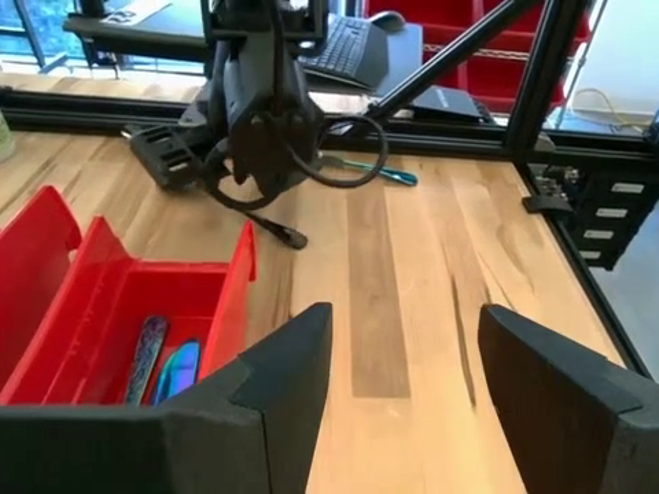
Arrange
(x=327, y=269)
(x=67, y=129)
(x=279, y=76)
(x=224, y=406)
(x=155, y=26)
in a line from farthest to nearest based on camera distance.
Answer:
(x=155, y=26) → (x=67, y=129) → (x=327, y=269) → (x=279, y=76) → (x=224, y=406)

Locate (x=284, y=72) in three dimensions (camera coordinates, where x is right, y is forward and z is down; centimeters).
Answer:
(-2.7, 28.0, -10.9)

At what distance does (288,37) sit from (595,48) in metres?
2.766

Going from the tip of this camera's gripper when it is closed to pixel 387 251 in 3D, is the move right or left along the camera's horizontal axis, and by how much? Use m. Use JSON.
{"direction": "right", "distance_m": 0.042}

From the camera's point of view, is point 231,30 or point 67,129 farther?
point 67,129

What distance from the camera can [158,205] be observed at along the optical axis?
1.597ft

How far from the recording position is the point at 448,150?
591 mm

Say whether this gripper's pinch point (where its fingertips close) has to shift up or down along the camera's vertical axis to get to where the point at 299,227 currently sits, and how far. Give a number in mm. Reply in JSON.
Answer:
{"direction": "up", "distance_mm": 41}

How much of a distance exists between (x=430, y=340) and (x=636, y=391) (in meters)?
0.310

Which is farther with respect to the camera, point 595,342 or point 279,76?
point 595,342

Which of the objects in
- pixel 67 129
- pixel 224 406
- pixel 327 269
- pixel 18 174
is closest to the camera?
pixel 224 406

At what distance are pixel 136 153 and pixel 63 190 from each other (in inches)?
6.73

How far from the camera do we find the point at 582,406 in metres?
0.061

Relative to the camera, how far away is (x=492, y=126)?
0.616 metres

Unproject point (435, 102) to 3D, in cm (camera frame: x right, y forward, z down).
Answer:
(15.8, 64.8, -21.3)

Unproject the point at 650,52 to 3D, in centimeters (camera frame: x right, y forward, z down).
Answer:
(181.6, 238.6, -110.2)

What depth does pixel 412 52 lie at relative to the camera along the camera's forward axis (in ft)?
3.918

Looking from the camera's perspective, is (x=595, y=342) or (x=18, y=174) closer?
(x=595, y=342)

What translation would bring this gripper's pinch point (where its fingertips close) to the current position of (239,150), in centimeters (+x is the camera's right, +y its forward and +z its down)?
(-7.7, 19.5, -8.5)

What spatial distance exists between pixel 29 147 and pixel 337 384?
48.4 centimetres

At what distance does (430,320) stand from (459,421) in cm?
9.3

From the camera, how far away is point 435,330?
1.222 feet

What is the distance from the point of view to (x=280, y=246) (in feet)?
1.462

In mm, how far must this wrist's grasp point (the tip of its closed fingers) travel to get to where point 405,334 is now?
270

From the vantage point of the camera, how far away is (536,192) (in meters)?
0.538

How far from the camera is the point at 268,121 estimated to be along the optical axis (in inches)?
11.36

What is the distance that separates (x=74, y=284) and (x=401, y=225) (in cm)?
31.4
